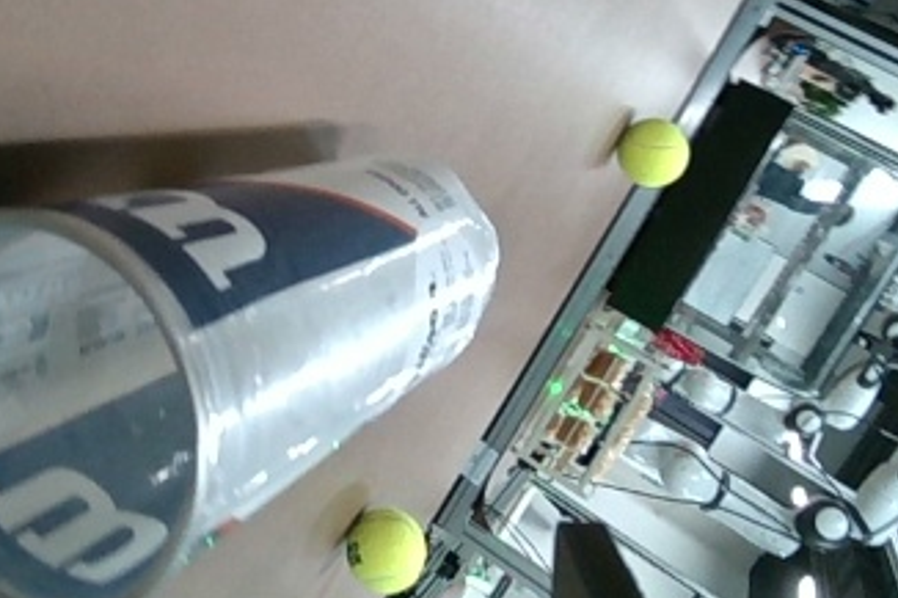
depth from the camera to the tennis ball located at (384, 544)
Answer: Depth: 88.0 centimetres.
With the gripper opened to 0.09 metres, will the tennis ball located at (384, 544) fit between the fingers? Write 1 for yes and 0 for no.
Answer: 1
